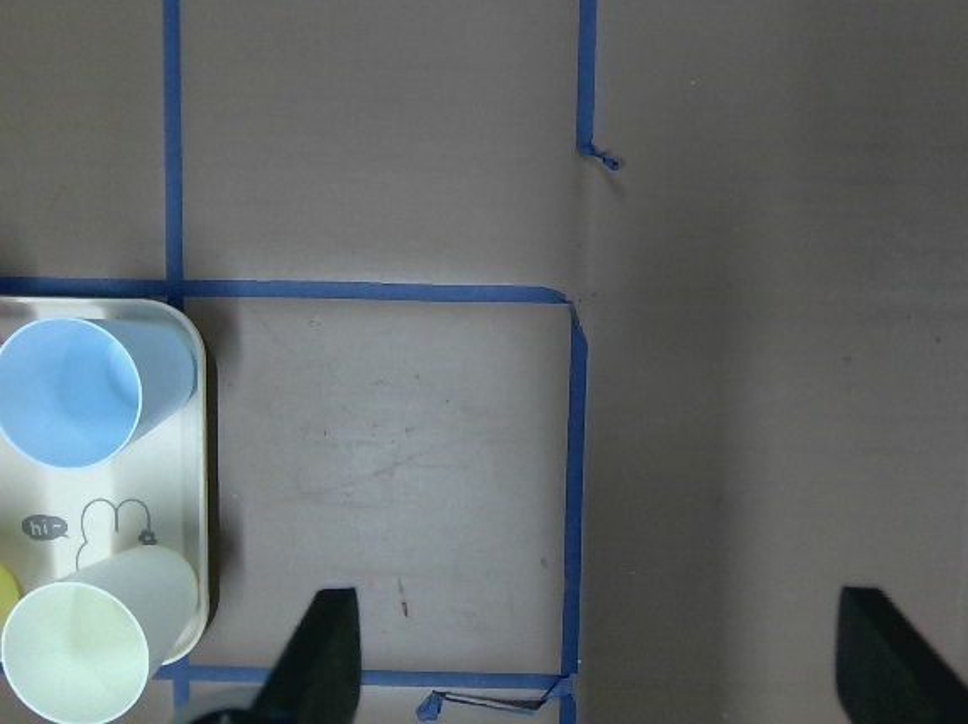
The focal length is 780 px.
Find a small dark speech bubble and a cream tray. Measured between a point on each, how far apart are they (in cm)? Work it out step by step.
Small dark speech bubble: at (46, 527), depth ≈ 47.7 cm
Cream tray: at (191, 473), depth ≈ 47.2 cm
Offset in the image plane ≈ 9.8 cm
Depth offset = 47.7 - 47.2 = 0.5 cm
Distance = √(offset in the image plane² + depth offset²) = √(9.8² + 0.5²) = 9.8 cm
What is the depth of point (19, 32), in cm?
45.1
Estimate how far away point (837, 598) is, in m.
0.477
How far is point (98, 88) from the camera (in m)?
0.453
